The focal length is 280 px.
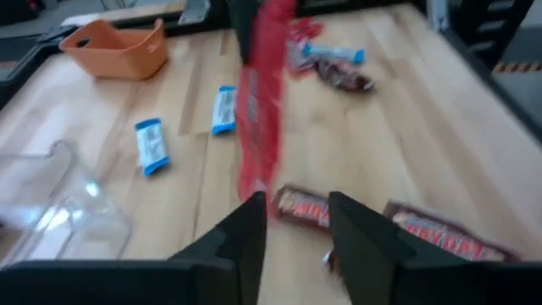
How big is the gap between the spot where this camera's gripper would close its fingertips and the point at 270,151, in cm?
3.0

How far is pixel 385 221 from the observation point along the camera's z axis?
7.8 cm

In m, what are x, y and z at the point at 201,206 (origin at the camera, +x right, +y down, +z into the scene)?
(-0.075, 0.054, 0.288)

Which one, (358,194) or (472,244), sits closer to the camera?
(472,244)

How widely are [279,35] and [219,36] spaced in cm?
44.3

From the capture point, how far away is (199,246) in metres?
0.064

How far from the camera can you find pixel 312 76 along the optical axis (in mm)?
407

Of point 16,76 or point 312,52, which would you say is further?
point 16,76

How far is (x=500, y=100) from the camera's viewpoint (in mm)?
332

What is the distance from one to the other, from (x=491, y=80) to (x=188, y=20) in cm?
51.1

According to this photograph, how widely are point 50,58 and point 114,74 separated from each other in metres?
0.212

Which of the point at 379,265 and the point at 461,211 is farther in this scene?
the point at 461,211

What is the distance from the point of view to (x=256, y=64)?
0.422 ft

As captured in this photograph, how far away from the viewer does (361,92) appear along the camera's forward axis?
0.372 m

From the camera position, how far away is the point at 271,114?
125mm

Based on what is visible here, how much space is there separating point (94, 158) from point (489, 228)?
439mm

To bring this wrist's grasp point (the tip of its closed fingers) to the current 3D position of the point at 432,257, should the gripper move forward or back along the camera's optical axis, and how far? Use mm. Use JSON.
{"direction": "back", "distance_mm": 51}

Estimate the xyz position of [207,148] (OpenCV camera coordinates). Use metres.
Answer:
(-0.081, -0.008, 0.339)

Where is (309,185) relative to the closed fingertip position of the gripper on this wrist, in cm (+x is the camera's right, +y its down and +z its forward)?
(2.8, 1.2, 17.9)

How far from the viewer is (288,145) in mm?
327

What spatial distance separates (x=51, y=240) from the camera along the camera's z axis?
18.7 cm

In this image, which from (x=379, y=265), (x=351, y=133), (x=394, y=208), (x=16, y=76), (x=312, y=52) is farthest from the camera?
(x=16, y=76)

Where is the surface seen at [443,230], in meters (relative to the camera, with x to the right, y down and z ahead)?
(0.135, 0.060, 0.217)

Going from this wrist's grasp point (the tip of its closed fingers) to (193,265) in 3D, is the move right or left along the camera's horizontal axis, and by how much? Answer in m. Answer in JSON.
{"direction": "left", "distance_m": 0.020}

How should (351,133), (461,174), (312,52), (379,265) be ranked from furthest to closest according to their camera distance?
(312,52) → (351,133) → (461,174) → (379,265)

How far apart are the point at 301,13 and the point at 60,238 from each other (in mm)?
520

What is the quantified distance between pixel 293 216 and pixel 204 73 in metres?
0.301
